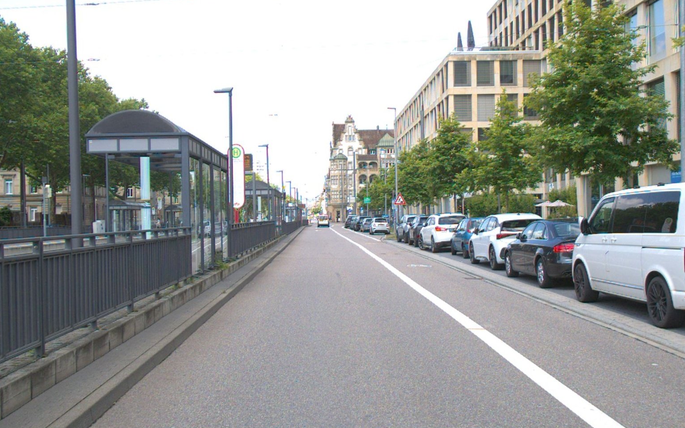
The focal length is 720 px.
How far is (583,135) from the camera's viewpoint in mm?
22707

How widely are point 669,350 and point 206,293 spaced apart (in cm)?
802

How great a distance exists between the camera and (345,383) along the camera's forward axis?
22.3 feet

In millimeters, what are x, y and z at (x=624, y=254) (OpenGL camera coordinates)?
(4429, -609, -11344)

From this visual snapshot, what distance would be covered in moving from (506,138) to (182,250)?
26.4m

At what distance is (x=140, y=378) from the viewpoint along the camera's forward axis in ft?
21.8

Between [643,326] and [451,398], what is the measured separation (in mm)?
5195

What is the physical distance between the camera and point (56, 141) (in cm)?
5635

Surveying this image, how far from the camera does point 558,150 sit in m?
22.5

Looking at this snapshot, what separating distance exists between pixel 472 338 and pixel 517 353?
994 millimetres

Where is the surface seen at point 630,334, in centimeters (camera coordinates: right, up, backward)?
(390, -156, -978)

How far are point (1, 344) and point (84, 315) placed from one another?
1853 mm

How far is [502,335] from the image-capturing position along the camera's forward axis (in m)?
9.54

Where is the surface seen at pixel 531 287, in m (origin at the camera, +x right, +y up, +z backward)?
(4.19, -1.55, -16.01)

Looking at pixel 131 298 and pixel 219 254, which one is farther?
pixel 219 254

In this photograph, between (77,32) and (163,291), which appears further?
(163,291)

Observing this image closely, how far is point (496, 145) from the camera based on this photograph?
35.3 m

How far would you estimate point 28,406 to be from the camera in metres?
5.31

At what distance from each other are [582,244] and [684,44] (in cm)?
407

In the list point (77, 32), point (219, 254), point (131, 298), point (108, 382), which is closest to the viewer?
point (108, 382)

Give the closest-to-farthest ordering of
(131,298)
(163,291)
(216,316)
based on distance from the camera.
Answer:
(131,298)
(163,291)
(216,316)

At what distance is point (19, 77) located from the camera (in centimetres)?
4516

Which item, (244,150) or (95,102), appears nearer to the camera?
(244,150)
